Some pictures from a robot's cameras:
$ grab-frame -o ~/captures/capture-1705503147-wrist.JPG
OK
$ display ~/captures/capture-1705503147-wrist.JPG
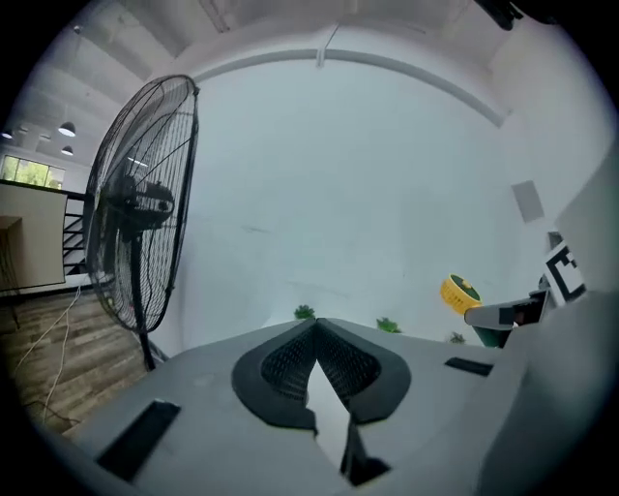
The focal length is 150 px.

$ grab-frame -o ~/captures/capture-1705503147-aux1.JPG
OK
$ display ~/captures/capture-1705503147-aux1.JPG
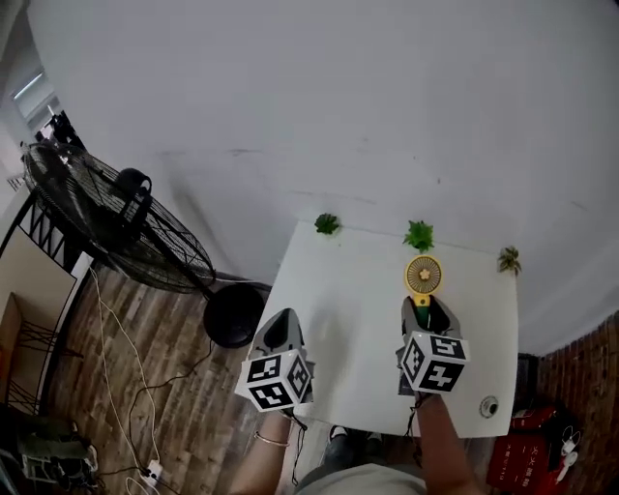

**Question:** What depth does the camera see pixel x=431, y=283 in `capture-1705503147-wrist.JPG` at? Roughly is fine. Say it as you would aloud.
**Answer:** Forty-three centimetres

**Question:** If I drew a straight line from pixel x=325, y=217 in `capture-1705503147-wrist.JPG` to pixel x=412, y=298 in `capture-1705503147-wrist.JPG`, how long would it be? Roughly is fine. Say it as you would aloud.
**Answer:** Forty-two centimetres

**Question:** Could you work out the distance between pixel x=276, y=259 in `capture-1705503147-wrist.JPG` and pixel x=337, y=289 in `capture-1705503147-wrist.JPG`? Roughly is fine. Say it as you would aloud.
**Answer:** Twenty-three centimetres

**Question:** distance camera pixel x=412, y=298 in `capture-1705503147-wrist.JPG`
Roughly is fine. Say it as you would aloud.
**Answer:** Forty-four centimetres

